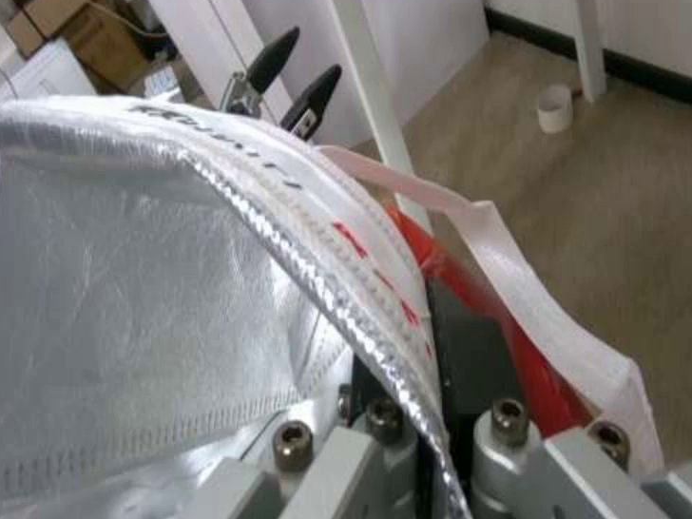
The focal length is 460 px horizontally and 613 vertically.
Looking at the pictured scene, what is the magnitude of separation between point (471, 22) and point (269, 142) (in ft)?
4.726

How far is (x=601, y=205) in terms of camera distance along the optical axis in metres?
0.949

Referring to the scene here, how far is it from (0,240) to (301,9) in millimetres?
1232

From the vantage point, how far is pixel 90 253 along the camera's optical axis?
0.181m

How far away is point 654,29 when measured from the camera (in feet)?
3.149

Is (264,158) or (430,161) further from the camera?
(430,161)

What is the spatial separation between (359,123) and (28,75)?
1.987 m

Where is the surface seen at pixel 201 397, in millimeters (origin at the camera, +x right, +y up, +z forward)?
(-61, -45, 201)

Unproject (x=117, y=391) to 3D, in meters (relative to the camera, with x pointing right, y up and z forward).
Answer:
(-0.092, -0.040, 0.192)

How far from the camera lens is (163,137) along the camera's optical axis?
12.7 cm

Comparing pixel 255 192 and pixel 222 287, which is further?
pixel 222 287

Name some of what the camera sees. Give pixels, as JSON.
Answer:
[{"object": "white strap handle", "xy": [532, 294]}]

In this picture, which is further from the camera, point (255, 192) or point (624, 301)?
point (624, 301)

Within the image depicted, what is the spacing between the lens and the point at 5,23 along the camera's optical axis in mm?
2956

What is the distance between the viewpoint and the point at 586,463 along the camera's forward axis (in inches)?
2.84

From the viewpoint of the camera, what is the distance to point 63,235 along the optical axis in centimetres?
17.8

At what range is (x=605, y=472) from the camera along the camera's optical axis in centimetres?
7.1

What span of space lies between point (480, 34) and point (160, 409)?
1.461 m
